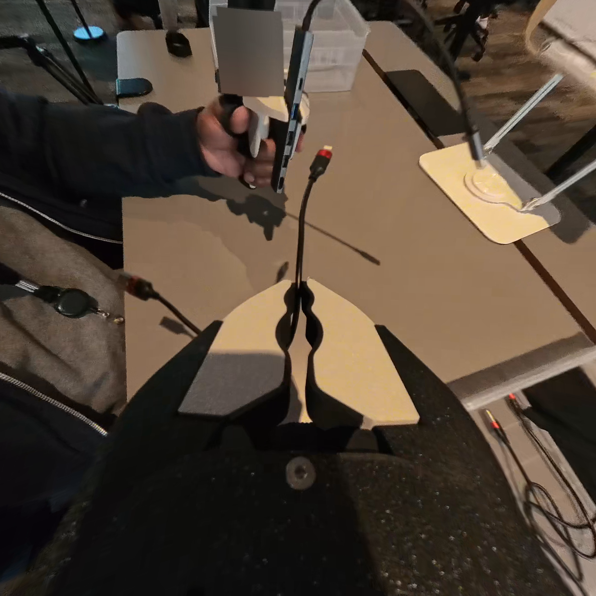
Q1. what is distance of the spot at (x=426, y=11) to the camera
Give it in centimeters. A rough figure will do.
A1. 277 centimeters

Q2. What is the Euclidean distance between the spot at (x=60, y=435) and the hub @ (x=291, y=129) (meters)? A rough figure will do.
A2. 0.36 meters

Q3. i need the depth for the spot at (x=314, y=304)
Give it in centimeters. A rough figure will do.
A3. 11 centimeters

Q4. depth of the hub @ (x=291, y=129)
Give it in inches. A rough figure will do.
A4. 9 inches

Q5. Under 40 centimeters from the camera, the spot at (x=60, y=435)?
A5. yes

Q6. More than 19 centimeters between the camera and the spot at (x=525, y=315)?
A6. yes

